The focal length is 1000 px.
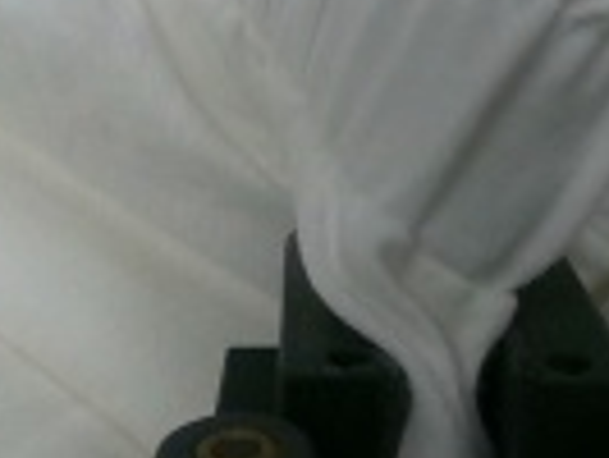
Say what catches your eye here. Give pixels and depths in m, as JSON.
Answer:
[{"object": "garment", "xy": [492, 6], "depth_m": 0.085}]

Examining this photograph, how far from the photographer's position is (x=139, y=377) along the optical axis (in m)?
0.11

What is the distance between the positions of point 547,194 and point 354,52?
0.02 m

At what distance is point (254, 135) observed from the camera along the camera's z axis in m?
0.10

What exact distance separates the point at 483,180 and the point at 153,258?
46 mm

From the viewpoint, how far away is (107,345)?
0.381ft

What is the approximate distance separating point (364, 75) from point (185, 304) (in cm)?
3.9

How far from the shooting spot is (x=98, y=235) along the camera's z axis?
4.84 inches

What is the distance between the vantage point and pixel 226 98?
0.10m

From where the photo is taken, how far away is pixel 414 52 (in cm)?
8.8

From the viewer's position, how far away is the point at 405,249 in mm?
89

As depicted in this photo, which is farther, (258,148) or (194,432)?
(258,148)

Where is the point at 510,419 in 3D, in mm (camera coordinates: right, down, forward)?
(16, 14, 75)

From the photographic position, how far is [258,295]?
113mm

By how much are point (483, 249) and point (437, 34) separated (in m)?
0.02

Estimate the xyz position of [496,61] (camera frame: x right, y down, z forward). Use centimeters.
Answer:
(1.6, -1.4, 8.5)

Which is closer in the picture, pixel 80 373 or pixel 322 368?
pixel 322 368

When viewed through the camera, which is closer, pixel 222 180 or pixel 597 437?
pixel 597 437
